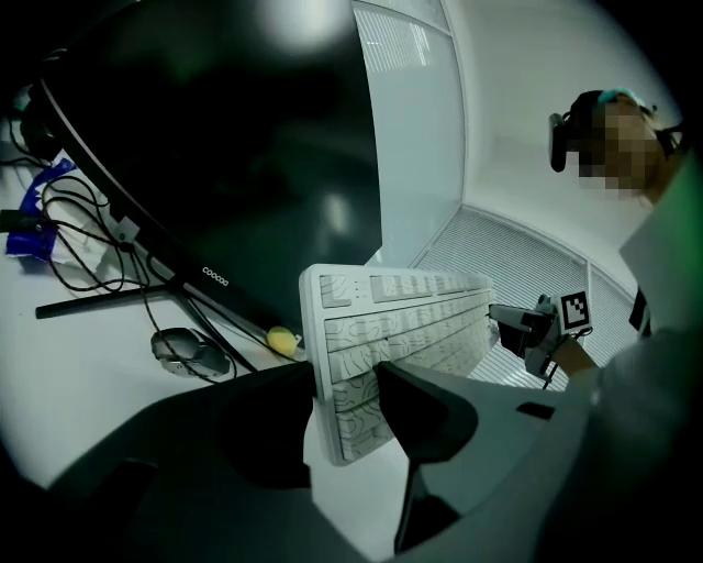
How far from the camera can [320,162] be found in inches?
8.56

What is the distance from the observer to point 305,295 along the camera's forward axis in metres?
0.091

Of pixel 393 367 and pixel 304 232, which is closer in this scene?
pixel 393 367

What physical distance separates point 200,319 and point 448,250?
126.0cm

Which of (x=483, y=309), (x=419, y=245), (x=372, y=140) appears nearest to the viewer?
(x=483, y=309)

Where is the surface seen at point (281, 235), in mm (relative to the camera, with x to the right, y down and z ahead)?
(-106, -69, 242)

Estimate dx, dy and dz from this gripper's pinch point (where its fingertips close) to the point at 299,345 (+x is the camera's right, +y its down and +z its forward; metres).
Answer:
(-0.199, 0.194, 0.480)

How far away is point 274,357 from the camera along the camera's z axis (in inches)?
15.42

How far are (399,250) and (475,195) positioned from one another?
3.180 ft

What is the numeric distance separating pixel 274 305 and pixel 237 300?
13.5cm

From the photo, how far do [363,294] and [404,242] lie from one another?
870mm

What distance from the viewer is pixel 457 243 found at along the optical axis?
40.67 inches

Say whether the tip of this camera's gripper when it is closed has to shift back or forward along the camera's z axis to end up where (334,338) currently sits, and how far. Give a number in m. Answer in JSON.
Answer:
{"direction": "back", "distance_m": 0.019}

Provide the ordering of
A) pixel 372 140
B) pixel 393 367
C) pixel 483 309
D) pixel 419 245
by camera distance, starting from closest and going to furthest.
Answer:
pixel 393 367
pixel 483 309
pixel 372 140
pixel 419 245

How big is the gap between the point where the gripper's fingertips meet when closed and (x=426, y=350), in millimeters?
53

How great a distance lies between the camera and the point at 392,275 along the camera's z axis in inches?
4.43

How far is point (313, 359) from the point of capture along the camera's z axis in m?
0.088

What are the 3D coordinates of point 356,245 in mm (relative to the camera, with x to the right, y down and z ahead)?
(17, -91, 428)

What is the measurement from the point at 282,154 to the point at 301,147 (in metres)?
0.030

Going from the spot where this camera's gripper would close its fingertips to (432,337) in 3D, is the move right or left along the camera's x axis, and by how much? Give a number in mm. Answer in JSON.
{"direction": "right", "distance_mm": 58}

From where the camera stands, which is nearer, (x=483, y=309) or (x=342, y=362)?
(x=342, y=362)

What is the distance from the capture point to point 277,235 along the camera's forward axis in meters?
0.236

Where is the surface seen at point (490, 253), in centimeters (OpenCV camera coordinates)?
(92.2, -17.8, 89.1)

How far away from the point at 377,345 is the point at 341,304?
0.118 ft

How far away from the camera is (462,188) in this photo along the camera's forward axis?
1152mm

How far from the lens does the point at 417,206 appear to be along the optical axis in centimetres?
81.2

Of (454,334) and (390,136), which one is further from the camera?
(390,136)
